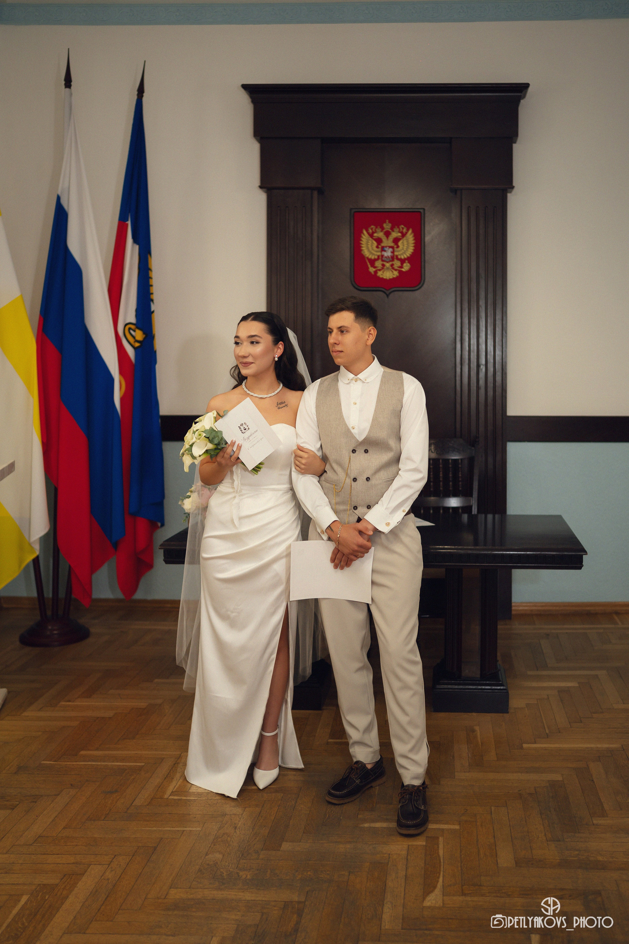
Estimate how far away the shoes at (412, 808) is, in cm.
324.0
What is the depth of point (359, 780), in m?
3.34
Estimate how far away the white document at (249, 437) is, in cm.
324.0
